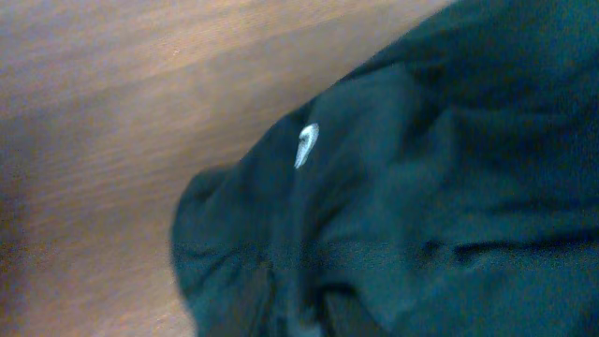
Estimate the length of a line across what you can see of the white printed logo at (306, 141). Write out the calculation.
Real span ≈ 2.7 cm
Opposite edges: (303, 163), (310, 125)
Span in pixels = sqrt((310 - 303)^2 + (163 - 125)^2) = 39 px
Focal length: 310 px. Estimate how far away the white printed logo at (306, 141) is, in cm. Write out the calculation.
Distance = focal length * real span / span in pixels = 310 * 2.7 / 39 = 21.5 cm
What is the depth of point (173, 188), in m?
0.223
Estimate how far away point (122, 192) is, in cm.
22.6
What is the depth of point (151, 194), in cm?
22.3
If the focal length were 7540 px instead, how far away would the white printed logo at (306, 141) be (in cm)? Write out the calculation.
Distance = focal length * real span / span in pixels = 7540 * 2.7 / 39 = 522.0 cm
